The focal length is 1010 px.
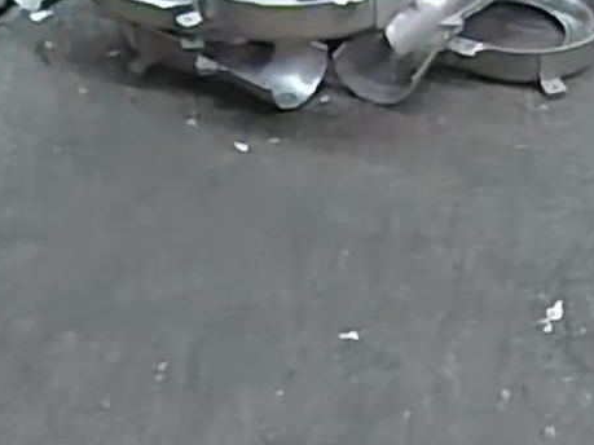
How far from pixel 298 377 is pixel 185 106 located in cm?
24.0

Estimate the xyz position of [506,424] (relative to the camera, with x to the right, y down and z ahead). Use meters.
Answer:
(0.102, 0.099, 0.492)

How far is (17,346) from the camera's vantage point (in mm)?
544

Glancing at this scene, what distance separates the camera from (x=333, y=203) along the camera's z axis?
60.9cm

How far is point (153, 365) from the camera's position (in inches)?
20.91

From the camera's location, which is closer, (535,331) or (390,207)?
(535,331)

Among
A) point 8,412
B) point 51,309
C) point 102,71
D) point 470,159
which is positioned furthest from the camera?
point 102,71

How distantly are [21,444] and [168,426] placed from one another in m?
0.070

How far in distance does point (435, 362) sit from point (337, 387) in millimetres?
53

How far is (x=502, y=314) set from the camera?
542mm

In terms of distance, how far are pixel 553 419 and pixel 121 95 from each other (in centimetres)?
36.8

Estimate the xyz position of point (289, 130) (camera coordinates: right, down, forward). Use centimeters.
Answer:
(-0.5, -6.1, 66.3)

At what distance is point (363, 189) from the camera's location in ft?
2.025

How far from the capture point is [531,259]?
57.1 cm

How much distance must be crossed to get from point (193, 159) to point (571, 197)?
9.31 inches

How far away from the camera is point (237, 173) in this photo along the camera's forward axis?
634 mm

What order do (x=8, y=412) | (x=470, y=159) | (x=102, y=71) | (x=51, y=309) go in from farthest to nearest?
(x=102, y=71) → (x=470, y=159) → (x=51, y=309) → (x=8, y=412)

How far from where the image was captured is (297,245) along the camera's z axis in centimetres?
58.5

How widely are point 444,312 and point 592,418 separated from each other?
0.095 meters

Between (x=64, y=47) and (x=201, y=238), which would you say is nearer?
(x=201, y=238)

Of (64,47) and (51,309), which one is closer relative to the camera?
(51,309)

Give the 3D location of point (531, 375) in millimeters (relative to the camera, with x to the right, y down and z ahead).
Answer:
(120, 78, 514)

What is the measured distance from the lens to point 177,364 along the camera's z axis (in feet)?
1.739
